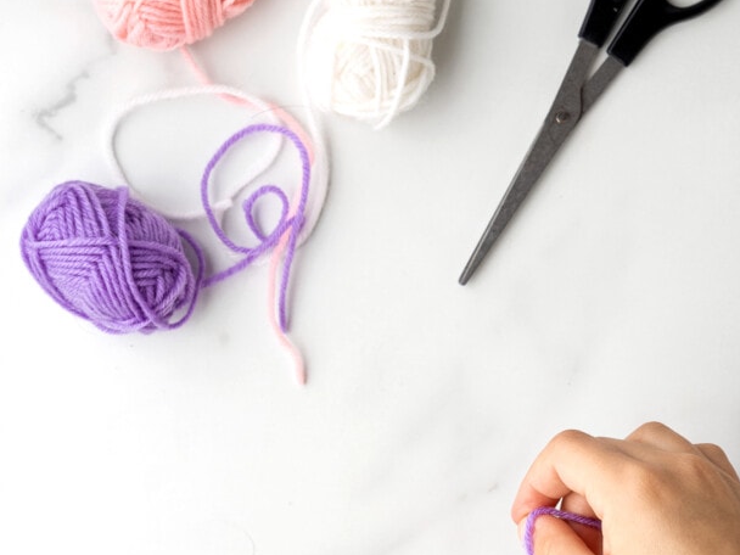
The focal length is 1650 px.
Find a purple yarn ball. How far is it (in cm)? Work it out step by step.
Position in the image: (111, 259)
Opposite edges: (31, 216), (195, 306)
Size in the image = √((195 - 31)² + (306 - 216)²) = 187 px
True size ≈ 7.0 cm
Distance from the camera = focal length × true size / size in the image = 1650 × 7.0 / 187 = 61.8 cm
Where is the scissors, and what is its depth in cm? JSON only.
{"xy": [623, 38], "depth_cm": 63.6}
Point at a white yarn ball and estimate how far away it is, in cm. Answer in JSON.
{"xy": [375, 21], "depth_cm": 60.8}
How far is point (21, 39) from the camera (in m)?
0.644
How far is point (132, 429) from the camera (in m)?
0.644
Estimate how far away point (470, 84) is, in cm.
64.6
